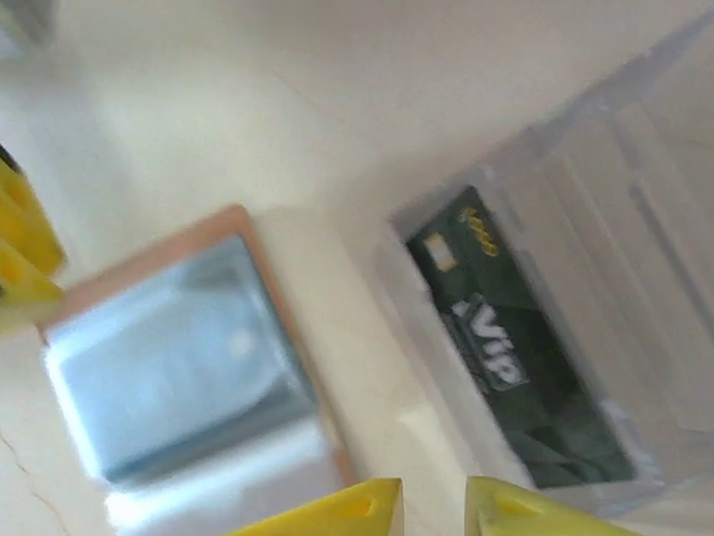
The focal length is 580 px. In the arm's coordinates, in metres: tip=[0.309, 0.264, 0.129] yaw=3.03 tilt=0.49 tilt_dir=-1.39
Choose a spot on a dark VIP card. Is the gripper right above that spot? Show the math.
Dark VIP card: pixel (548, 414)
Spot straight below the gripper: (476, 403)
Offset right in the picture ≈ 0.022 m
Offset up in the picture ≈ -0.001 m
Picture right, in the arm's axes = (cos(yaw), sin(yaw)) = (cos(3.03), sin(3.03)) = (-0.994, 0.111)
Picture up, in the arm's axes = (-sin(yaw), cos(yaw)) = (-0.111, -0.994)
Move = offset right × picture right + offset up × picture up = 0.022 × (-0.994, 0.111) + (-0.001) × (-0.111, -0.994) = (-0.022, 0.003) m
New position = tip + move = (0.309, 0.264) + (-0.022, 0.003) = (0.287, 0.267) m
Distance to move = √((-0.022)² + 0.003²) = 0.022 m
Lined up (within 0.02 m)? 0.022 ≥ 0.02, so no
